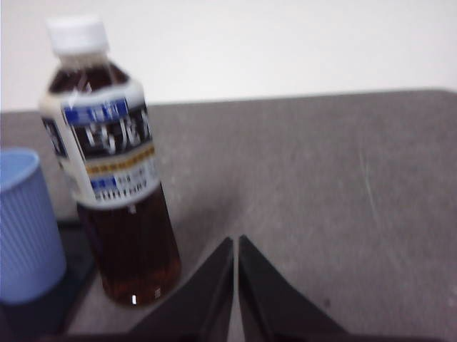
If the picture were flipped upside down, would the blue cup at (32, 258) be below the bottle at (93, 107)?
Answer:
No
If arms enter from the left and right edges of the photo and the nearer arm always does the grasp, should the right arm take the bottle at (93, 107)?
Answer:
No
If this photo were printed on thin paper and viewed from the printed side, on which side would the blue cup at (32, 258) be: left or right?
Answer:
Left
